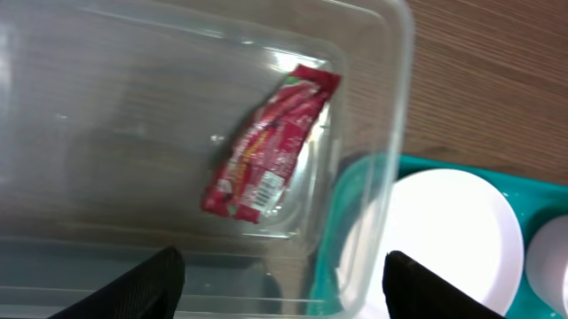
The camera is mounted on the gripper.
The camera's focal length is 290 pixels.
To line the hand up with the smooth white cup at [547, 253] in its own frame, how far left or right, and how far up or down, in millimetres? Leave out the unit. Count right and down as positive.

[254, 130]

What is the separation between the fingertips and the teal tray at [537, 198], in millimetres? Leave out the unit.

335

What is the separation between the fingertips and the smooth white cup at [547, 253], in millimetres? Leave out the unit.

317

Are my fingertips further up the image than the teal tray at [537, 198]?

no

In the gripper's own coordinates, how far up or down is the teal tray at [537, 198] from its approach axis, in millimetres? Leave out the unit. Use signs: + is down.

96

